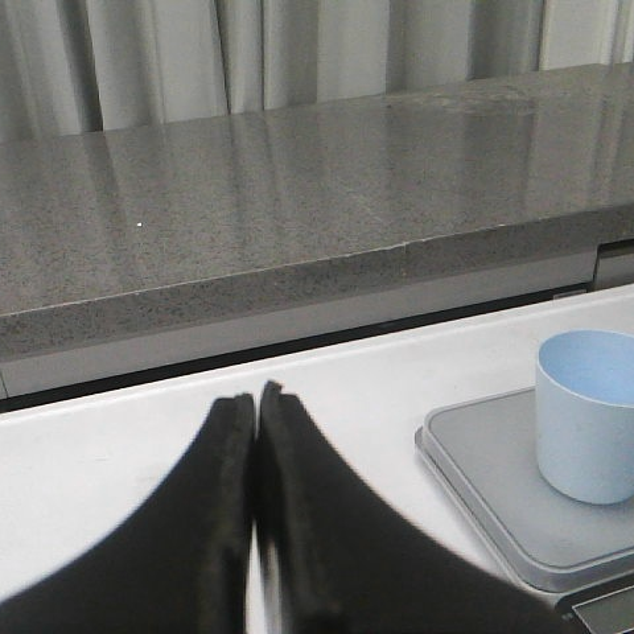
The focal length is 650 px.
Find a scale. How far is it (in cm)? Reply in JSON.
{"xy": [598, 560], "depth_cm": 35.7}
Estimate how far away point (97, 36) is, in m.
1.017
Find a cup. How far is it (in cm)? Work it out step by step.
Position in the image: (604, 383)
Endpoints: (605, 332), (605, 503)
Apparent size = 503 − 332 = 171 px
Real size ≈ 10.0 cm
Distance = focal length × real size ÷ apparent size = 650 × 10.0 ÷ 171 = 38.0 cm
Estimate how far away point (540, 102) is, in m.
1.014
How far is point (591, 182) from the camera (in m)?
0.684
